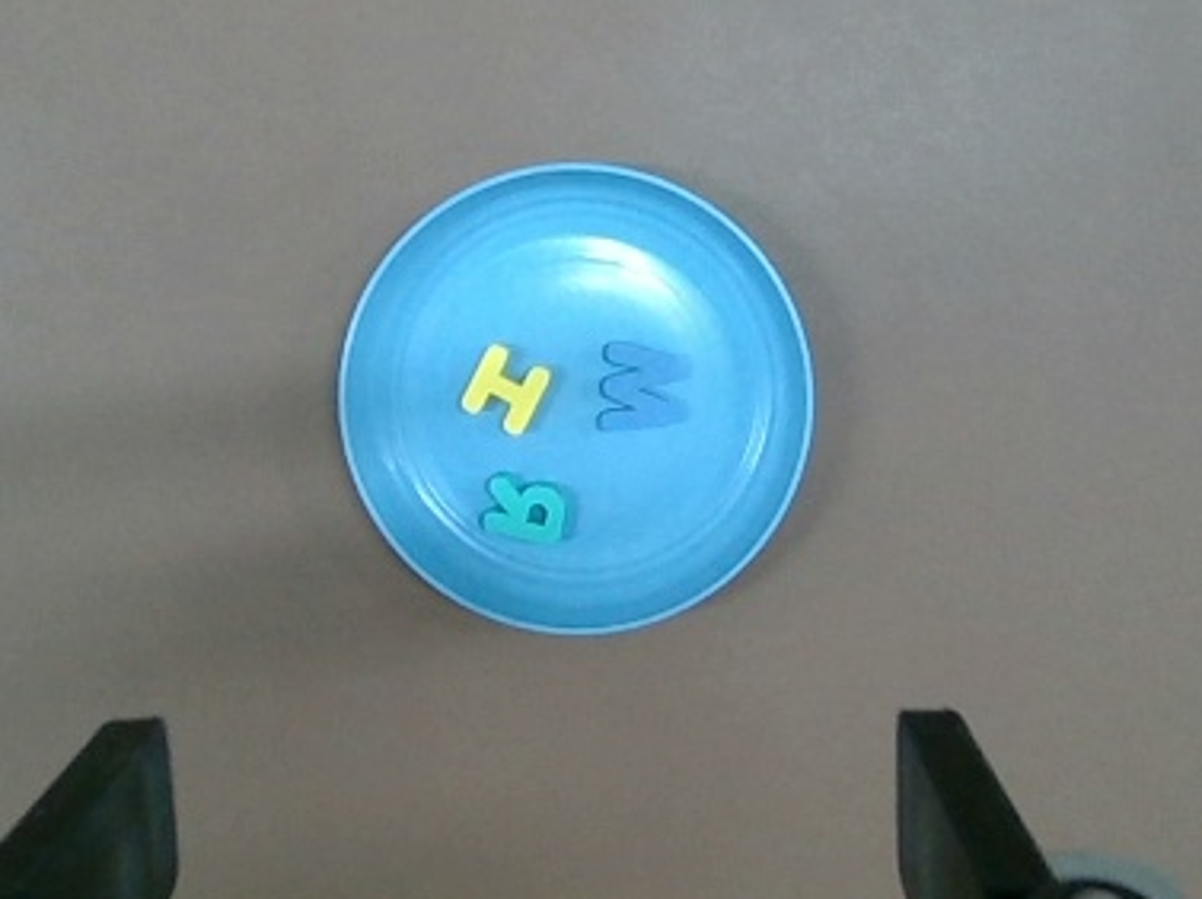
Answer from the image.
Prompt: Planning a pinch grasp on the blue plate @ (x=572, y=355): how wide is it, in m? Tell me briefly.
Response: In reality, the blue plate @ (x=572, y=355) is 0.196 meters wide.

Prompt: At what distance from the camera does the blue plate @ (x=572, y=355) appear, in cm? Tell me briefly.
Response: The blue plate @ (x=572, y=355) has a depth from the camera of 52.9 centimeters.

